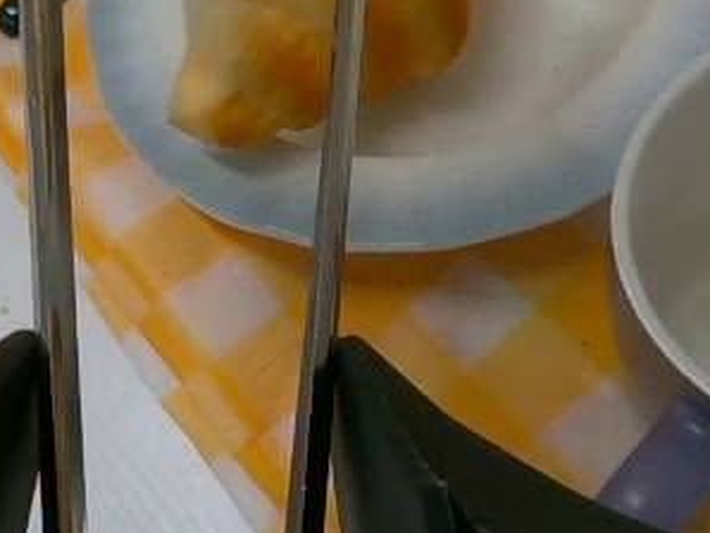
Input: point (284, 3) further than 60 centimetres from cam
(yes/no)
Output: No.
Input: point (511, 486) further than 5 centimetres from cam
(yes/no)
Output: Yes.
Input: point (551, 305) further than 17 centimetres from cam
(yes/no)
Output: Yes.
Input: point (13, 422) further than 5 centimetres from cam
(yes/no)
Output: Yes.
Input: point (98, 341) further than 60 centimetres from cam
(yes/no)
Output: No.
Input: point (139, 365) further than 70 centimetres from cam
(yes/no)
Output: No.
